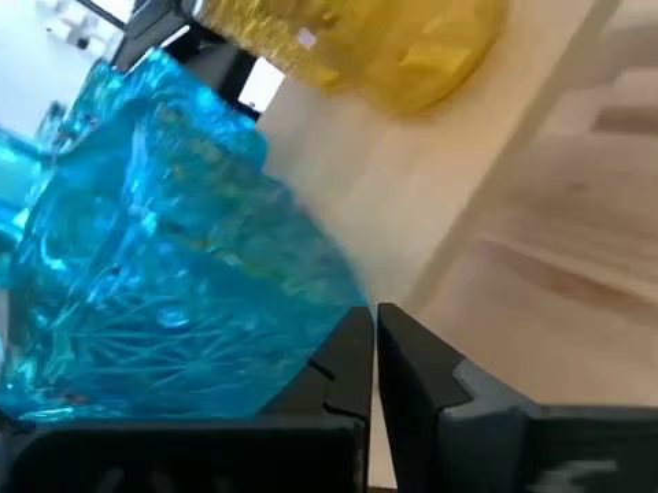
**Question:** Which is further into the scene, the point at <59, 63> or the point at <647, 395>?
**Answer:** the point at <59, 63>

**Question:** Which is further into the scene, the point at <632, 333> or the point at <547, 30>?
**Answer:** the point at <632, 333>

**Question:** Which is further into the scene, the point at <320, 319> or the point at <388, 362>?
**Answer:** the point at <320, 319>

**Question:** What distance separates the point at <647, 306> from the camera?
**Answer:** approx. 22.4 cm

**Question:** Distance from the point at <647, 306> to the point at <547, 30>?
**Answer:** approx. 15.5 cm

